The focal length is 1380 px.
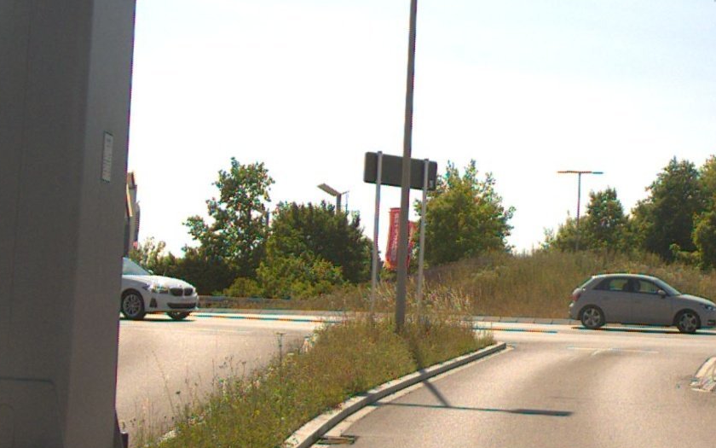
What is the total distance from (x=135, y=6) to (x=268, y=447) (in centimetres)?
410

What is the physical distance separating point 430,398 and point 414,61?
8.83 metres

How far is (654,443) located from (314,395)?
3100mm

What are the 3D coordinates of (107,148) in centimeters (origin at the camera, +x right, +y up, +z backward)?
(-111, 32, -625)

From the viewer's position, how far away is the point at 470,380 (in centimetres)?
1713

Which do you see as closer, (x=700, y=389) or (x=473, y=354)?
(x=700, y=389)

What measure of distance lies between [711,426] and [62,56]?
847 cm

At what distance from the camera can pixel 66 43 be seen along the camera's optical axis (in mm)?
6048

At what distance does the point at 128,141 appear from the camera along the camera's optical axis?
6.63 metres

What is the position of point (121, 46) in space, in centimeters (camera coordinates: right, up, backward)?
(-106, 76, -632)

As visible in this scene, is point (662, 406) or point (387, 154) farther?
point (387, 154)

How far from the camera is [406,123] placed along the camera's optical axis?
22.4 m

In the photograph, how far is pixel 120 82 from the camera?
250 inches

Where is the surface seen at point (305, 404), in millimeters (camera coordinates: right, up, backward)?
(-460, -1531, -12268)

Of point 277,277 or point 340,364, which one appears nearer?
point 340,364

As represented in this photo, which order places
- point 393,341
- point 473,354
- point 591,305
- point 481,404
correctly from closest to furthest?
point 481,404 < point 393,341 < point 473,354 < point 591,305

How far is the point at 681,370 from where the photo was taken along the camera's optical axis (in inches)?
765

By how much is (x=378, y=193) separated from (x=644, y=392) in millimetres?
8259

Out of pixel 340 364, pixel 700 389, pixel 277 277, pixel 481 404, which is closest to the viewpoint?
pixel 481 404

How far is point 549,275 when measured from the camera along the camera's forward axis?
48915 millimetres

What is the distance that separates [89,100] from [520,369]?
532 inches

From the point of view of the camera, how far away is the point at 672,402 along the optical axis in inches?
586

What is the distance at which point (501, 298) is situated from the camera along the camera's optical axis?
47271 millimetres
